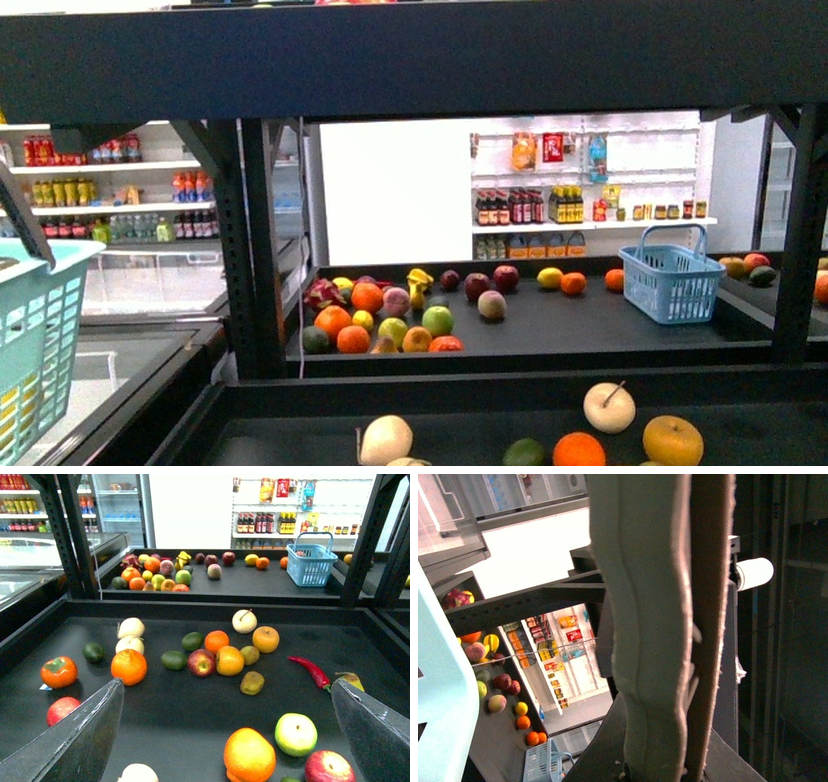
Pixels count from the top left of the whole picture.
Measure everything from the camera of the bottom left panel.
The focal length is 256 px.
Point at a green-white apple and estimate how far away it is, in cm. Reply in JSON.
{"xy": [296, 734], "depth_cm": 51.3}
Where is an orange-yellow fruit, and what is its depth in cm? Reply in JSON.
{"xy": [229, 660], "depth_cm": 72.7}
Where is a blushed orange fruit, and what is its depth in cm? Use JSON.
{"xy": [249, 755], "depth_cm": 45.8}
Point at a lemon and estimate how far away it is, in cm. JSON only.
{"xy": [251, 560], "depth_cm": 201.4}
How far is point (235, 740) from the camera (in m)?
0.486
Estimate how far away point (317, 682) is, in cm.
72.1
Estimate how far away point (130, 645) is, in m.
0.783
